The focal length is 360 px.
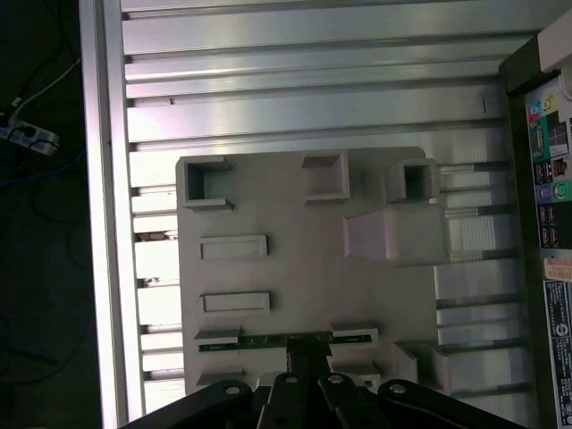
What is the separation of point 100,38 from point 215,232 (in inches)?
7.96

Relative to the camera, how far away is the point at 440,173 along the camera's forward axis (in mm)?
314

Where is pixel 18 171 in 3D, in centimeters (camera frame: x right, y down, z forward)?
(-85.2, -15.6, 112.0)

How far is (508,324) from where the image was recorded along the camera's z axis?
1.018 feet

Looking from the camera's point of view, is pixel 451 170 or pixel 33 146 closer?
pixel 451 170

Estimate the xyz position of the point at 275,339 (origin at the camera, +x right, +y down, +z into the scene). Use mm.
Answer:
(-7, 98, 292)

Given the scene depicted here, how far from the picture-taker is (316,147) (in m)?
0.314

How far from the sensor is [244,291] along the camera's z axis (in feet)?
0.973

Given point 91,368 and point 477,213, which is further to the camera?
point 91,368

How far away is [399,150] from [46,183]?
3.883ft

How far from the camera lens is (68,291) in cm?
111.0

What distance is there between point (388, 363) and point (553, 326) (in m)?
0.142

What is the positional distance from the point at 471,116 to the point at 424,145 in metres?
0.051

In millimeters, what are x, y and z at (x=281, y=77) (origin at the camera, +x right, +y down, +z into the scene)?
(-3, -127, 315)

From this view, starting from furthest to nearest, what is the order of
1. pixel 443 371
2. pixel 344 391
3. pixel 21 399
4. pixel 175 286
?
1. pixel 21 399
2. pixel 175 286
3. pixel 443 371
4. pixel 344 391

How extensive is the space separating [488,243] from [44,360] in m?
1.298

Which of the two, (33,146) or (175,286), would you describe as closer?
(175,286)

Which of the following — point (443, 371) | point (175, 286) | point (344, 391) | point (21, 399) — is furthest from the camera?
point (21, 399)

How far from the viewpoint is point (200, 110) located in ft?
1.026

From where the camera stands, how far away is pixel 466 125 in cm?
31.7

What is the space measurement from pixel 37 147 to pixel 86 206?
0.775 feet

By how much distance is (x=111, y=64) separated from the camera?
311 millimetres

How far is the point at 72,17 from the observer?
45.29 inches
